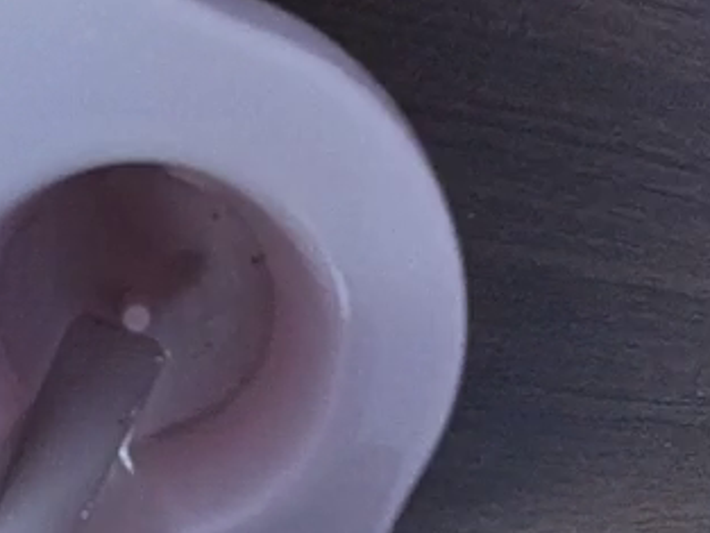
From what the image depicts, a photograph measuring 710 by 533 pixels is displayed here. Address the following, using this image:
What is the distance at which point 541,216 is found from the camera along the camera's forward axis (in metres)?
0.132

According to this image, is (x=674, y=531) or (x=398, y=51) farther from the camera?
(x=674, y=531)

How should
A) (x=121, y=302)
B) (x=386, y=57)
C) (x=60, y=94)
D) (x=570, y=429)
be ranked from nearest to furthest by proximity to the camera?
1. (x=60, y=94)
2. (x=121, y=302)
3. (x=386, y=57)
4. (x=570, y=429)

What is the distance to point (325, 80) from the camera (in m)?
0.066

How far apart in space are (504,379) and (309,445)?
71 millimetres

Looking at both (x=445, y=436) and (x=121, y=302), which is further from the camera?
(x=445, y=436)

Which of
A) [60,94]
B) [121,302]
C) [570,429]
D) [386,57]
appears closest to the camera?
[60,94]

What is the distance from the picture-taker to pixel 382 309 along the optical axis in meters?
0.070

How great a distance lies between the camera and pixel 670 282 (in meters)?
0.143

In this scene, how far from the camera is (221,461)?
7.5 cm

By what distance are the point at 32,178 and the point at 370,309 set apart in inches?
1.25

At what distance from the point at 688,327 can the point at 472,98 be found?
0.066 metres

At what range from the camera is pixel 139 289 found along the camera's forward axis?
3.94 inches

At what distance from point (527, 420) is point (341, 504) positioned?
2.86 inches

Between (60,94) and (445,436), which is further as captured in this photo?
(445,436)

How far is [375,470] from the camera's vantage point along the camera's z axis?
72 millimetres

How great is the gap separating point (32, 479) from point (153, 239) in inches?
1.50

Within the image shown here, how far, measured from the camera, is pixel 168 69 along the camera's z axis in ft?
0.204

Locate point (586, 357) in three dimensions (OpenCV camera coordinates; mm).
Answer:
(43, 17, 139)

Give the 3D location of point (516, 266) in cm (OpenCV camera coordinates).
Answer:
(2.8, 0.0, 13.2)

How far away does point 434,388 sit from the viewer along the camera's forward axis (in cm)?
7.3

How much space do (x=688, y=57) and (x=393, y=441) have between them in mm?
108

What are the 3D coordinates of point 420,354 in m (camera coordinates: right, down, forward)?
(0.006, 0.008, 0.072)
